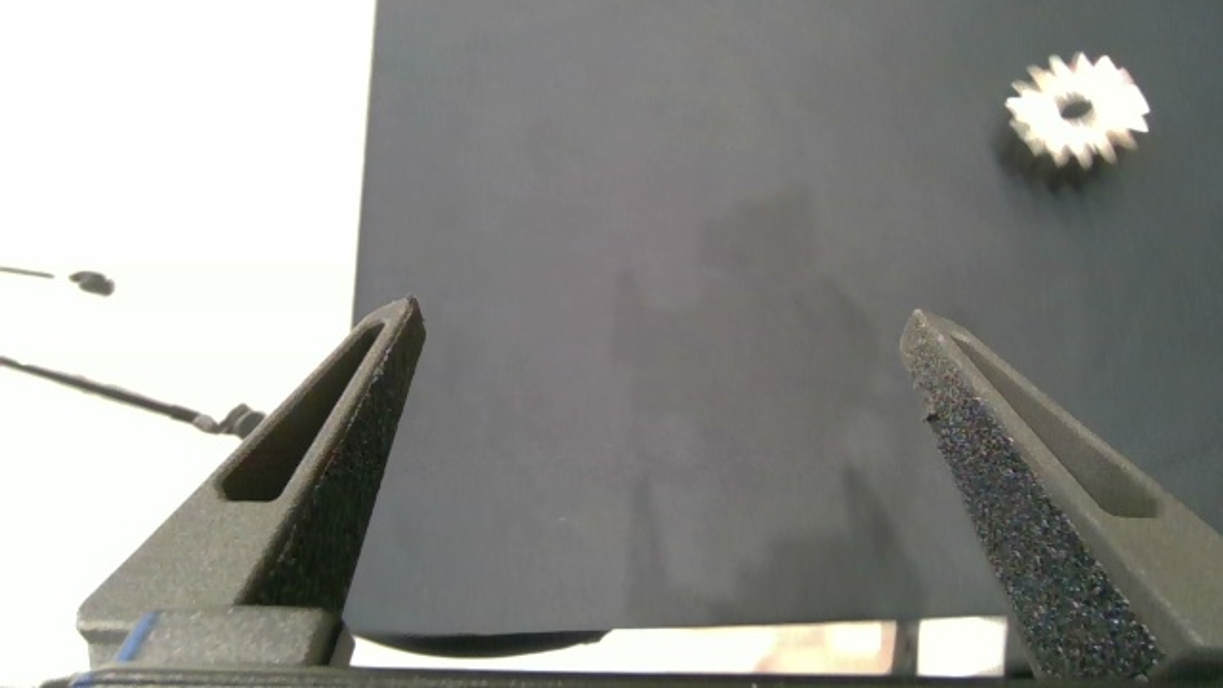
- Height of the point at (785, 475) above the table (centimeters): 0.0
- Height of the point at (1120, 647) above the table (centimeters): 23.2
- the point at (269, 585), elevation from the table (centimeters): 26.2
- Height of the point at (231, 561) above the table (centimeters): 26.4
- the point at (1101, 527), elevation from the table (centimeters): 22.9
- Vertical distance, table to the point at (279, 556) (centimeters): 26.1
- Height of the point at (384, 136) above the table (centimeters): 0.0
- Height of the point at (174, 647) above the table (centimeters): 27.1
